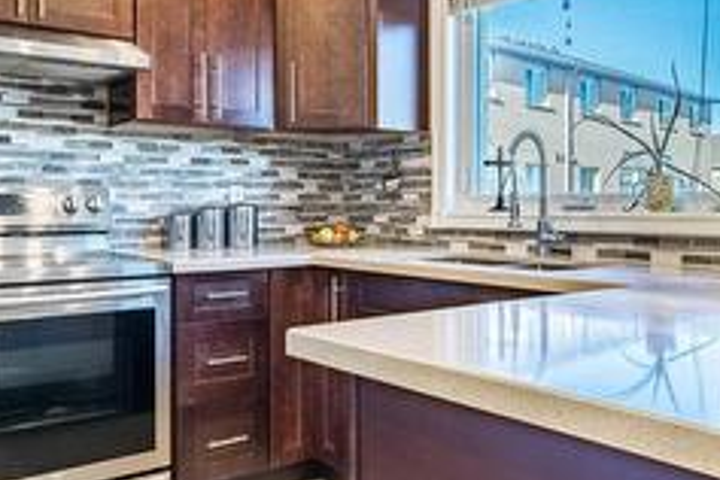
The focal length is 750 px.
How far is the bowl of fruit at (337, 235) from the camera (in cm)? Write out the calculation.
Edges: (305, 233), (363, 233)
Physical size ≈ 27.7 cm
Size in the image = 363 − 305 = 58 px
Distance = focal length × physical size / size in the image = 750 × 27.7 / 58 = 358.2 cm
